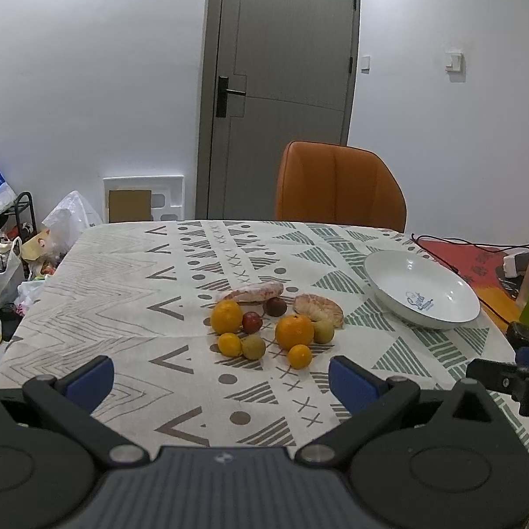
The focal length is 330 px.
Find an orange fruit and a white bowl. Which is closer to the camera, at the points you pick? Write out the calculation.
Orange fruit: at (295, 329), depth: about 33.8 cm
White bowl: at (422, 291), depth: about 46.6 cm
Comparison: 33.8 < 46.6
Closer: orange fruit
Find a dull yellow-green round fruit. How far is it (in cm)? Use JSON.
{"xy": [325, 329], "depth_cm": 35.2}
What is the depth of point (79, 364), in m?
0.304
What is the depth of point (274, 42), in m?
1.421
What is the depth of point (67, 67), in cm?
133.1
